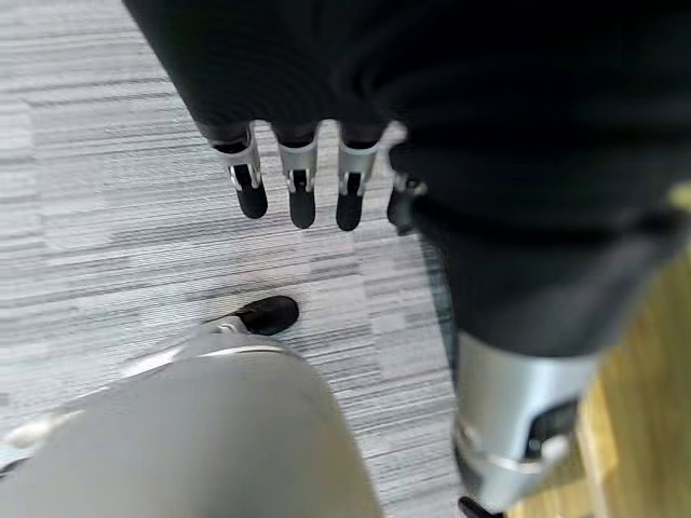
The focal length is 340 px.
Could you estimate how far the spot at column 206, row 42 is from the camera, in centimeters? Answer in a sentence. From the lens, the spot at column 206, row 42 is about 7.6 cm away.
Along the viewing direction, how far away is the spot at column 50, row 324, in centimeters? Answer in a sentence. The estimated depth of the spot at column 50, row 324 from the camera is 51.7 cm.
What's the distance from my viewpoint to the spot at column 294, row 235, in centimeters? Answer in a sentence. Seen from the camera, the spot at column 294, row 235 lies at a depth of 61.4 cm.
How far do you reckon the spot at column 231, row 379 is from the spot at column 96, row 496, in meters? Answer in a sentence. The actual distance between the spot at column 231, row 379 and the spot at column 96, row 496 is close to 0.074 m.
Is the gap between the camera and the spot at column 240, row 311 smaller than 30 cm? no
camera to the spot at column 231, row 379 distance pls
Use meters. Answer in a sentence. Seen from the camera, the spot at column 231, row 379 lies at a depth of 0.171 m.
